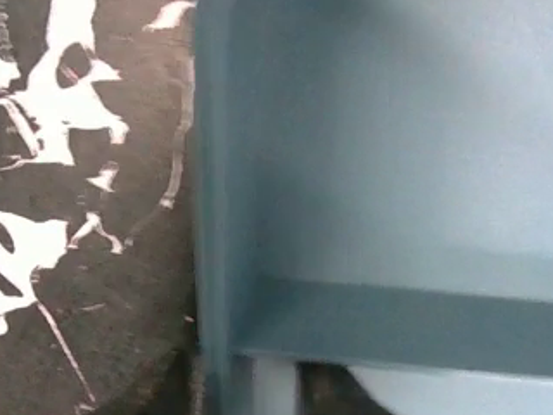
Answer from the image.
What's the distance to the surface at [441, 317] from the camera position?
13.0 centimeters

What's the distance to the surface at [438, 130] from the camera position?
12.3 centimeters

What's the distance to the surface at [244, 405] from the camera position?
14.2 centimeters

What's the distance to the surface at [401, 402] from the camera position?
15.3 centimeters

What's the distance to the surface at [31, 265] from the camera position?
14.9 centimeters

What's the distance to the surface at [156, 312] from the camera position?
15.1 centimeters

